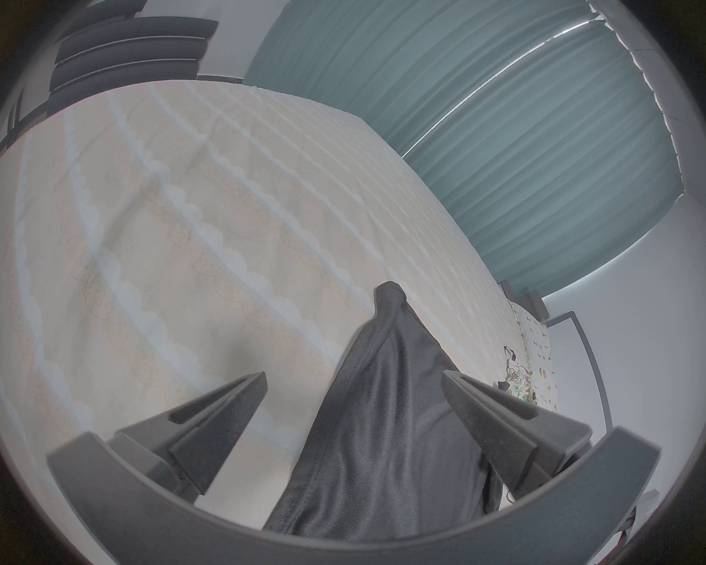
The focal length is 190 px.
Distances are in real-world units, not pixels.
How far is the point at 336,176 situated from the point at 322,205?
0.356ft

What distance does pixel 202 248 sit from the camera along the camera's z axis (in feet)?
0.400

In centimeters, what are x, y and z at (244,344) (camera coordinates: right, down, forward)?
(-7.3, 4.2, 11.5)

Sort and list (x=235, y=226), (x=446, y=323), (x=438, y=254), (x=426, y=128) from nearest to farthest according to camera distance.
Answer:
(x=235, y=226) → (x=446, y=323) → (x=438, y=254) → (x=426, y=128)

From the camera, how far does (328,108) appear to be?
0.588 meters

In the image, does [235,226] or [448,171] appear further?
[448,171]

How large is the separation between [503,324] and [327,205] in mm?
860

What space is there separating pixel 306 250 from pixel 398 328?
13.4cm

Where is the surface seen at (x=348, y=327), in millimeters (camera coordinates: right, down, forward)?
(-4, 43, 178)

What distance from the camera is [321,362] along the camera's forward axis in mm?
145

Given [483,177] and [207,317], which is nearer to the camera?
[207,317]

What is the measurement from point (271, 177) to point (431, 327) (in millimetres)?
304

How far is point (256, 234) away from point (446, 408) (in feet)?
0.984

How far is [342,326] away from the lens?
0.175 m

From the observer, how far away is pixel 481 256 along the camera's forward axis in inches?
53.75

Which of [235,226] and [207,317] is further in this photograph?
[235,226]

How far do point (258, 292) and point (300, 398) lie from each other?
85 mm

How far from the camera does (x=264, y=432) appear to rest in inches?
3.77

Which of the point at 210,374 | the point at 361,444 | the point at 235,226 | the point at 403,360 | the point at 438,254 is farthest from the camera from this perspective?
the point at 438,254

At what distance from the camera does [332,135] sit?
41.5 cm

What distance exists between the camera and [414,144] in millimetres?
1079

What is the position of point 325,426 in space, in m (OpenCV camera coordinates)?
(-0.019, 0.101, 0.113)

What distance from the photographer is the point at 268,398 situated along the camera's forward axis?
0.358 ft
